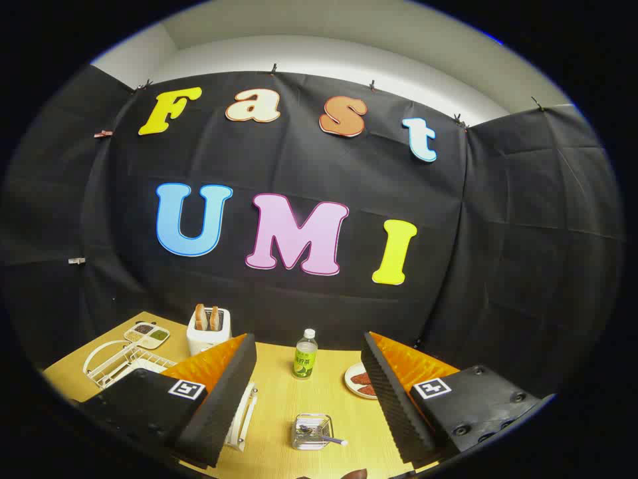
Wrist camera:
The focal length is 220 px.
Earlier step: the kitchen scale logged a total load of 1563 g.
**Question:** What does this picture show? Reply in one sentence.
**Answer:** A wide-angle view past two gripper fingers shows a light wooden table with a toaster, a bottle and other kitchen items, in front of a black cloth with large colourful letters on it.

**Question:** What's the range from the camera to the spot at [282, 379] in centimetres?
**Answer:** about 50.3 cm

**Question:** Estimate the extra distance from the camera to the spot at [353, 253] compared with the spot at [456, 377]. Report lengths in centimetres.
**Answer:** about 74.2 cm

**Question:** Which is further off, the worktop at [281, 406] or the spot at [389, 326]?
**Answer:** the spot at [389, 326]

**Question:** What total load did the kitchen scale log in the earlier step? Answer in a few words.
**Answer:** 1563 g

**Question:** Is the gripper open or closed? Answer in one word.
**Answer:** Open

**Question:** How far off is the spot at [352, 102] from whoever took this picture in centimetres?
**Answer:** about 75.6 cm

